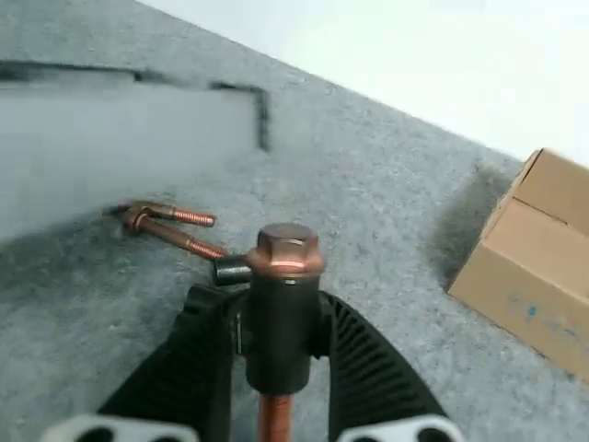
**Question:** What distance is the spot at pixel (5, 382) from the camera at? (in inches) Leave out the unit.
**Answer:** 7.5

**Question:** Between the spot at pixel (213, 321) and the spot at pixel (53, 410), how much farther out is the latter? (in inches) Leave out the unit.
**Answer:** 3.2

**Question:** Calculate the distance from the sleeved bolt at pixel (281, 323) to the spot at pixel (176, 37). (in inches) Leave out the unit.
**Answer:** 20.5

